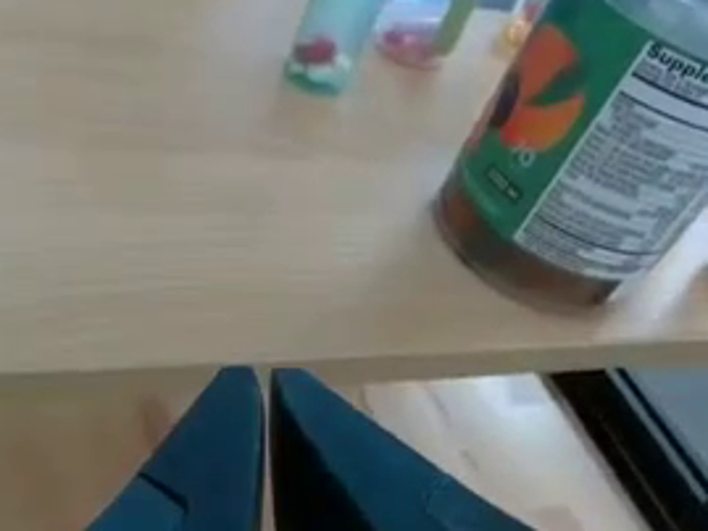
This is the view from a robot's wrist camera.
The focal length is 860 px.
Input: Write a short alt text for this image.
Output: Gripper near a supplement bottle on a wooden surface
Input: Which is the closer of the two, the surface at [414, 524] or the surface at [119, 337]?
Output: The closer one is the surface at [414, 524].
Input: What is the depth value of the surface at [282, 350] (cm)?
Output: Its depth is about 20.8 cm.
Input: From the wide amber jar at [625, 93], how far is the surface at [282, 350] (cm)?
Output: My estimate is 10.2 cm.
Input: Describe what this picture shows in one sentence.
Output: A blue two-fingered gripper points toward the edge of a pale wooden surface holding a supplement bottle with a green label and a few small, colourful see-through items.
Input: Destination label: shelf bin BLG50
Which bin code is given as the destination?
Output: BLG50
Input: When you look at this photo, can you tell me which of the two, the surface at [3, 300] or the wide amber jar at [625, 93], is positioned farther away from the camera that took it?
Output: The wide amber jar at [625, 93] is deeper.
